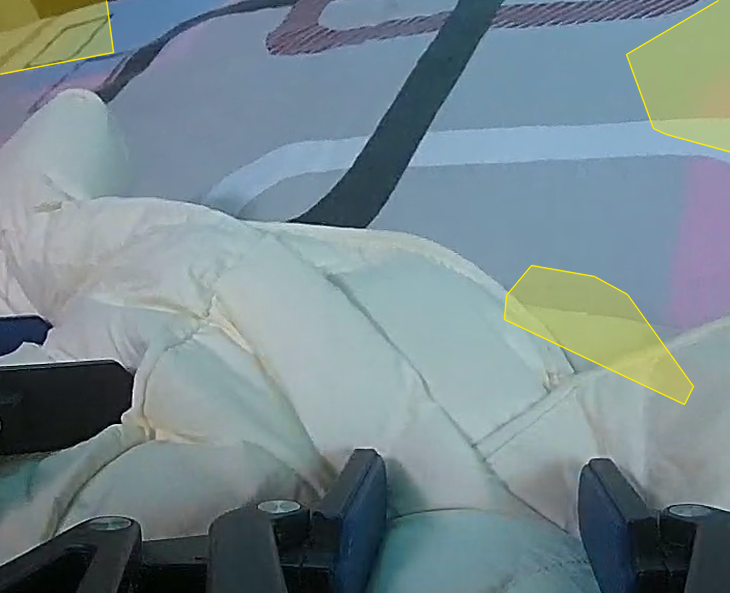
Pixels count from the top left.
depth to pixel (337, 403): 0.142 m
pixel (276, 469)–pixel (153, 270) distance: 0.057 m
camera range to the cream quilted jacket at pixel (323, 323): 0.149 m
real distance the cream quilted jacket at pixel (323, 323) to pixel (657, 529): 0.077 m
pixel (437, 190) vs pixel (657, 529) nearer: pixel (657, 529)
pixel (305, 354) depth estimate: 0.147 m
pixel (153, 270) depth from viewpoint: 0.171 m
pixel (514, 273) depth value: 0.242 m
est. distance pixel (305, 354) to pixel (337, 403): 0.012 m
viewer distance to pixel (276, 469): 0.140 m
